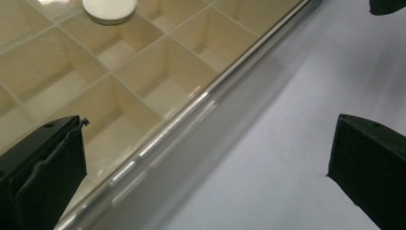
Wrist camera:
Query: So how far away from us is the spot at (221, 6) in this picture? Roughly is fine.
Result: 10 in
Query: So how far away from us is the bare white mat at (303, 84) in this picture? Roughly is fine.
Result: 11 in
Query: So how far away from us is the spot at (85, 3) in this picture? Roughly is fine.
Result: 7 in
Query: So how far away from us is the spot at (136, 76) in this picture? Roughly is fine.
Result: 8 in
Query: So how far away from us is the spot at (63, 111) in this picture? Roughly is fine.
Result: 7 in
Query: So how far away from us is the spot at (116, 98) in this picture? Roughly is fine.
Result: 8 in
